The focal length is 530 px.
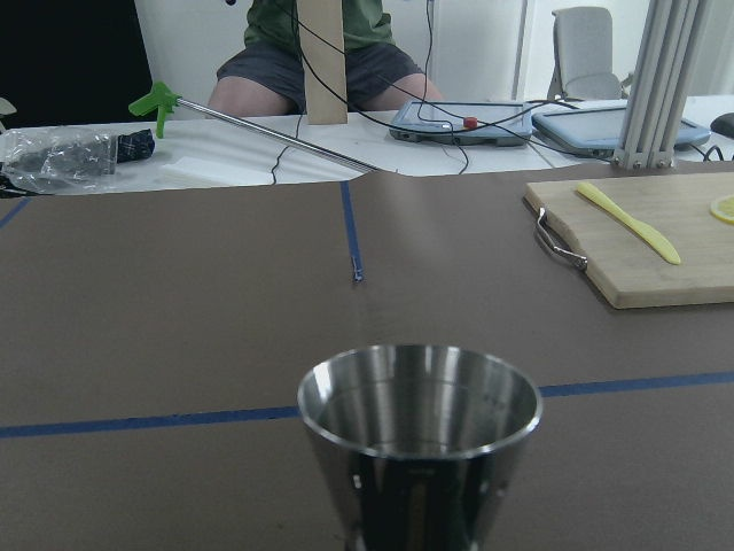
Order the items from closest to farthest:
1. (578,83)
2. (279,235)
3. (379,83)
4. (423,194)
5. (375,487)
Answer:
1. (375,487)
2. (279,235)
3. (423,194)
4. (379,83)
5. (578,83)

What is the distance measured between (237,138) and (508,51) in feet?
5.954

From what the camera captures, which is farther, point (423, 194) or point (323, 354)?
point (423, 194)

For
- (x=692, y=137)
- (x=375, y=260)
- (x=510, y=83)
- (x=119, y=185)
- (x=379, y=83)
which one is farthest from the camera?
(x=510, y=83)

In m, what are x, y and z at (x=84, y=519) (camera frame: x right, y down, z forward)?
(-0.158, 0.134, 0.295)

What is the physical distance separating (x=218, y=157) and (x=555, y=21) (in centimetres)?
145.2

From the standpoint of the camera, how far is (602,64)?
2139 millimetres

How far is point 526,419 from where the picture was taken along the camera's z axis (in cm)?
20.4

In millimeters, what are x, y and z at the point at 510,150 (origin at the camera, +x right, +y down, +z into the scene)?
(286, -255, 1067)

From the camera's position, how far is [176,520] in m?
0.293

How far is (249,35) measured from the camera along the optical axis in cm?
157.0

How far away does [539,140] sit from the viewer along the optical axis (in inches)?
44.27

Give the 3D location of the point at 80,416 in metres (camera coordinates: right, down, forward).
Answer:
(-0.194, 0.093, 0.361)

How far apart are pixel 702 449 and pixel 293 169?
2.732 feet

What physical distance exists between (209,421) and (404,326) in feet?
0.550

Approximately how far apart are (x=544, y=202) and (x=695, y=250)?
6.14 inches

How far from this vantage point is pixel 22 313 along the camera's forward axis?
0.463 meters

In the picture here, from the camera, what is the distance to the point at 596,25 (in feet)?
6.695

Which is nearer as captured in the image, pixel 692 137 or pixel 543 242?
pixel 543 242

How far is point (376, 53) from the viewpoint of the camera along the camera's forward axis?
149.4 centimetres

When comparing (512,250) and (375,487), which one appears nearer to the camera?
(375,487)

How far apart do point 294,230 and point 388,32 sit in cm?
121.3

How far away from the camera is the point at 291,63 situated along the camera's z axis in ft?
4.844
